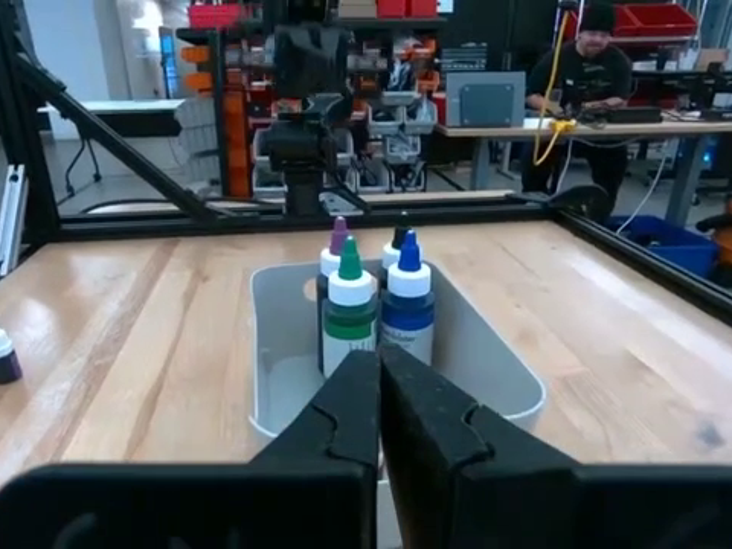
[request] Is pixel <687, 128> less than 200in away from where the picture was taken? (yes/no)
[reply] yes
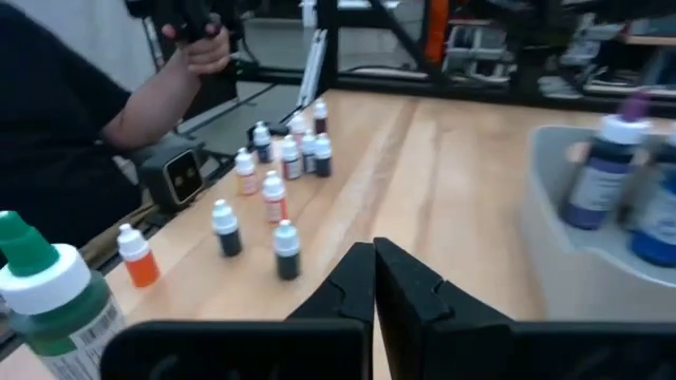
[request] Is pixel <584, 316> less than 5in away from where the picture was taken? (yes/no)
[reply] no
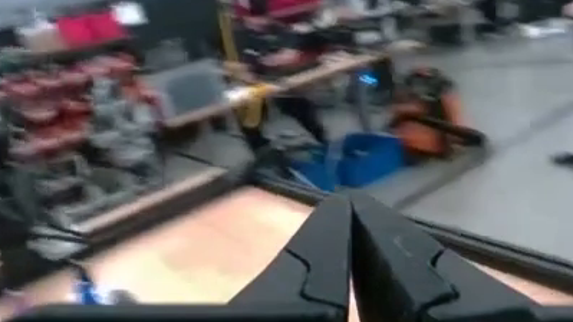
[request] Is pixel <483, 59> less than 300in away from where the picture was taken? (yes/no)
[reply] yes
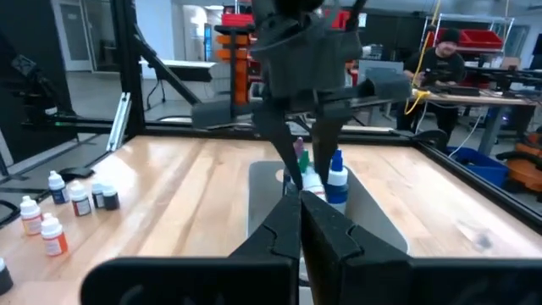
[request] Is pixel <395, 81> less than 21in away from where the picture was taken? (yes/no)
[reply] yes
